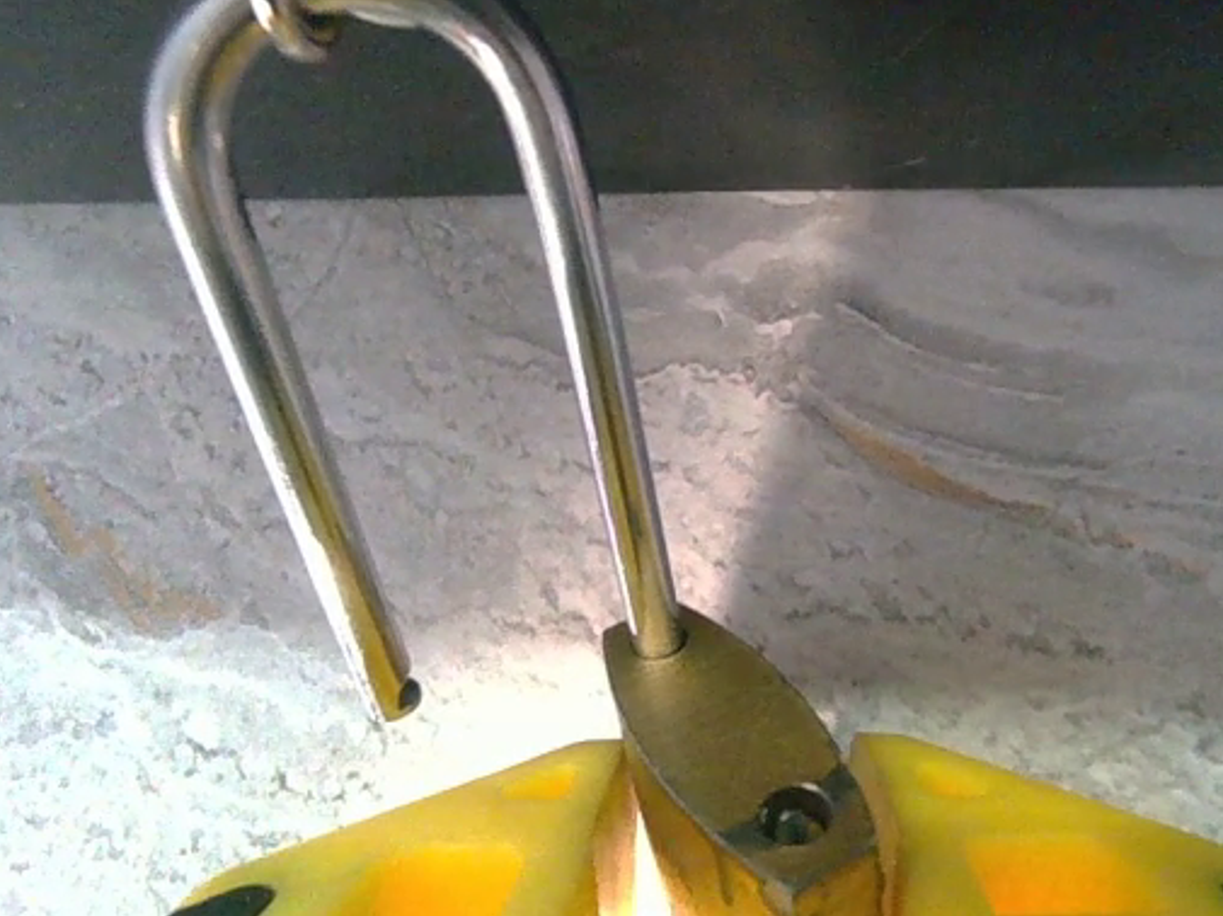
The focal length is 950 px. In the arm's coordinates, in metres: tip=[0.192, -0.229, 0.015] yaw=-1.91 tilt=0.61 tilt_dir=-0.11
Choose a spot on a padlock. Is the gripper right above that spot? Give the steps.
Padlock: pixel (727, 735)
Where the gripper would land: (728, 783)
Offset right in the image ≈ 0.002 m
Offset up in the image ≈ 0.007 m
Image right, in the arm's axes = (cos(yaw), sin(yaw)) = (cos(-1.91), sin(-1.91)) = (-0.333, -0.943)
Image up, in the arm's axes = (-sin(yaw), cos(yaw)) = (0.943, -0.333)
Move = offset right × image right + offset up × image up = 0.002 × (-0.333, -0.943) + 0.007 × (0.943, -0.333) = (0.006, -0.004) m
Target = tip + move = (0.192, -0.229) + (0.006, -0.004) = (0.198, -0.233) m
Distance to move = √(0.006² + (-0.004)²) = 0.007 m
Lined up (within 0.02 m)? 0.007 < 0.02, so yes
